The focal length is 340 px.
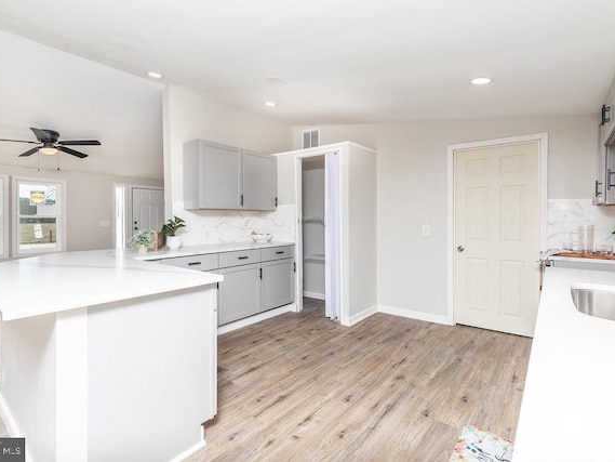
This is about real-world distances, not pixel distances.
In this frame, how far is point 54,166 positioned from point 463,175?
689cm

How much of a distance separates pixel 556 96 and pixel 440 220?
1590 mm

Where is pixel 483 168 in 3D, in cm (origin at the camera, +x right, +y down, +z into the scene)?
(193, -69, 379)

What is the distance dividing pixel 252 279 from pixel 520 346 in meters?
2.79

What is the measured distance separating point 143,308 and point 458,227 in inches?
137

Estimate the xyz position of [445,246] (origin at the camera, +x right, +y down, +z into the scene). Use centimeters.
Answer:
(161, 18, 401)

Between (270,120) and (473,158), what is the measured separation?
104 inches

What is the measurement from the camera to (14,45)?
3.03 metres

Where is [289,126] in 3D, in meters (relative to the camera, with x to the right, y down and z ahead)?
(-0.28, -1.56, 5.04)

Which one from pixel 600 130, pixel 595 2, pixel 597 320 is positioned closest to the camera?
pixel 597 320

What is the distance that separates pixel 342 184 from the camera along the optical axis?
3.97 metres

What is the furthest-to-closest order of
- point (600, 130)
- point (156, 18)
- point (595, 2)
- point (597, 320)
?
point (600, 130), point (156, 18), point (595, 2), point (597, 320)

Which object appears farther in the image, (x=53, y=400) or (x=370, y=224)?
(x=370, y=224)

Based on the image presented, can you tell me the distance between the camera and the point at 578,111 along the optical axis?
3.24 m

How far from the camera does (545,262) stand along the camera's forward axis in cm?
323

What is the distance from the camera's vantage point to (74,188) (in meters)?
6.56

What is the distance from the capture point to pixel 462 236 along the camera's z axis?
3942 mm

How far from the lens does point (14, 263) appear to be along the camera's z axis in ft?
7.18

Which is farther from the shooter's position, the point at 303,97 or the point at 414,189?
the point at 414,189

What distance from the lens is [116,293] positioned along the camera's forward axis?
4.66 feet

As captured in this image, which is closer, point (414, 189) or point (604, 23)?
point (604, 23)

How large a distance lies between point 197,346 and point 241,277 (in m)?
1.91

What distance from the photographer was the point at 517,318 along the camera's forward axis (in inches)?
144
